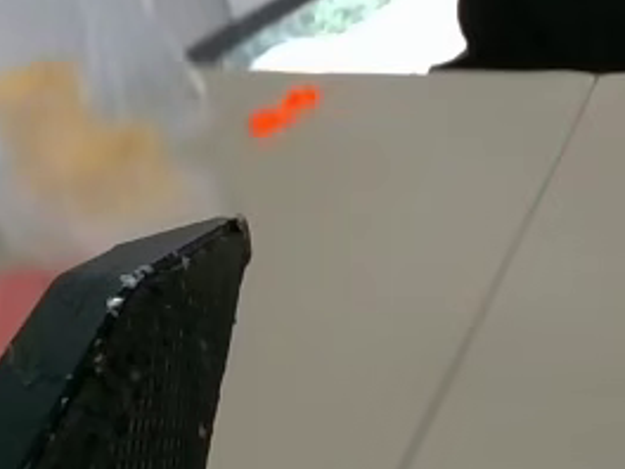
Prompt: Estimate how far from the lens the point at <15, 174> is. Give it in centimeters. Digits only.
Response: 53.5

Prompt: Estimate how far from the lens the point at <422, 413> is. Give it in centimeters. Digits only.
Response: 41.0

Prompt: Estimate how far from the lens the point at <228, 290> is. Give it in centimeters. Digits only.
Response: 9.6

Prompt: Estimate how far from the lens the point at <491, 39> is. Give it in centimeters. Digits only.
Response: 79.8

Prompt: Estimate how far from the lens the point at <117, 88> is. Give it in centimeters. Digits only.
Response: 64.4

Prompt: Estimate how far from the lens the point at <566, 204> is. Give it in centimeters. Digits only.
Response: 51.6

